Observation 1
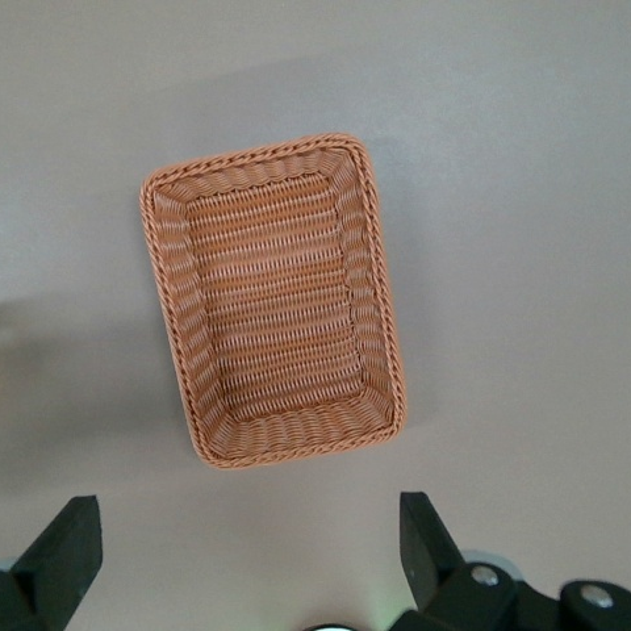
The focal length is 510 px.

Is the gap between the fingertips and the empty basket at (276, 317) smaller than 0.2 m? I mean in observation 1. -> No
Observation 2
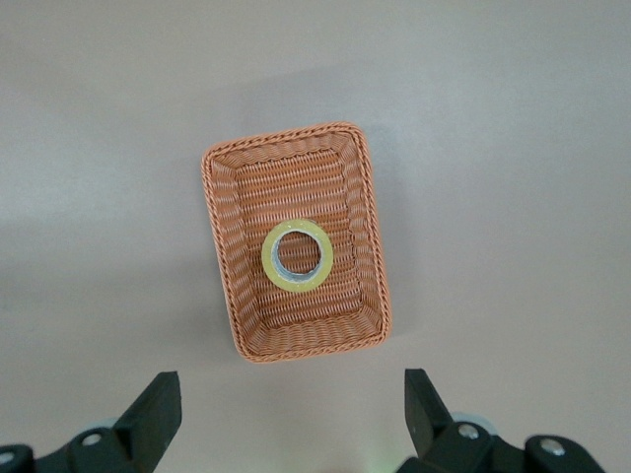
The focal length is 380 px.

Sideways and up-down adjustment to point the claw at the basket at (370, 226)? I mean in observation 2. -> Right 0.092 m, then up 0.029 m
